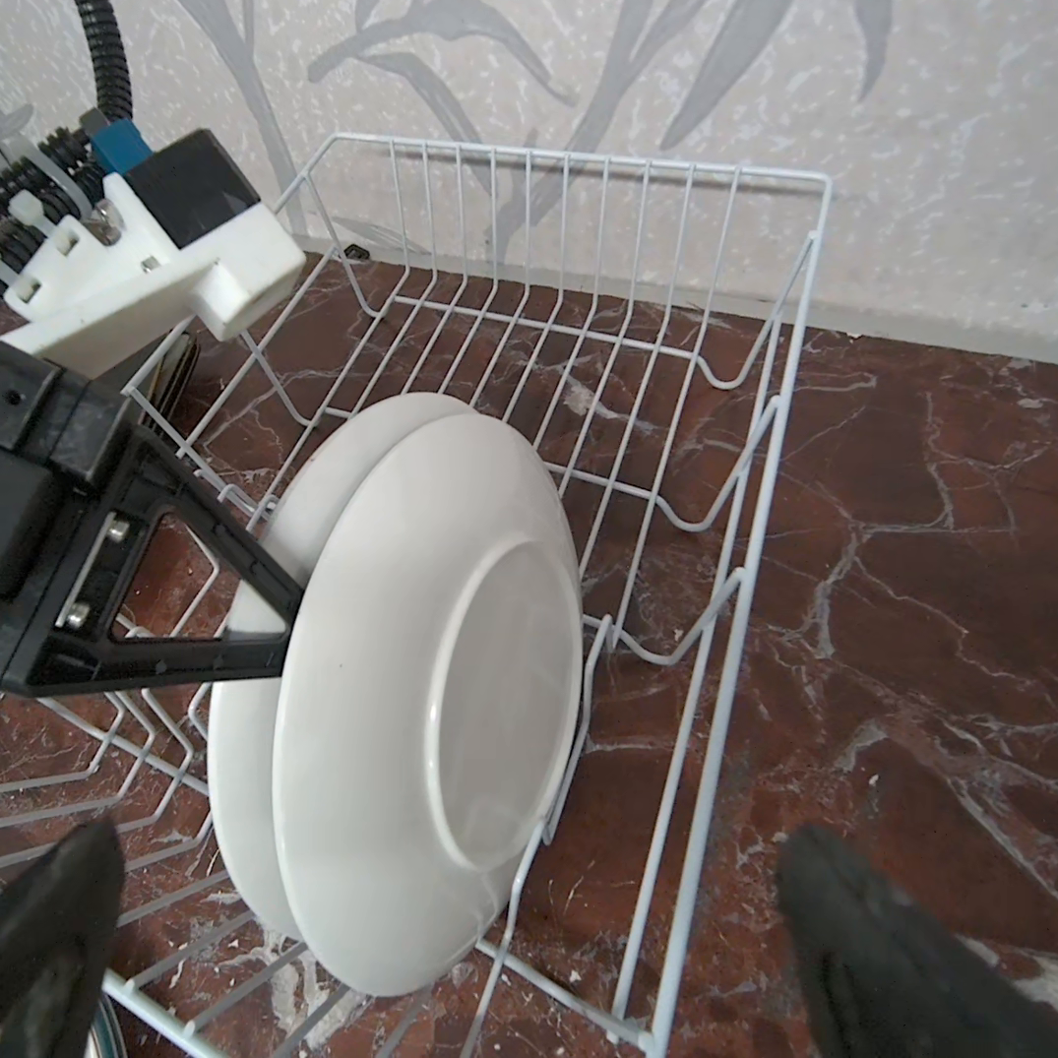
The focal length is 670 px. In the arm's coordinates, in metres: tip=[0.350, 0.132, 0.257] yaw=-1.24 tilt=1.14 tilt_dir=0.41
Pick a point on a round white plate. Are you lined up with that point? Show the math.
Round white plate: at (435, 650)
Spot straight below the gripper: (531, 968)
Error right in the picture: about -0.016 m
Error up in the picture: about 0.071 m
Picture right, in the arm's axes = (cos(yaw), sin(yaw)) = (cos(-1.24), sin(-1.24)) = (0.325, -0.946)
Picture up, in the arm's axes = (-sin(yaw), cos(yaw)) = (0.946, 0.325)
Move = error right * picture right + error up * picture up = -0.016 * (0.325, -0.946) + 0.071 * (0.946, 0.325) = (0.062, 0.038) m
Target = tip + move = (0.350, 0.132) + (0.062, 0.038) = (0.412, 0.170) m
Distance to move = sqrt(0.062^2 + 0.038^2) = 0.073 m
Lined up (within 0.02 m)? 0.073 >= 0.02, so no
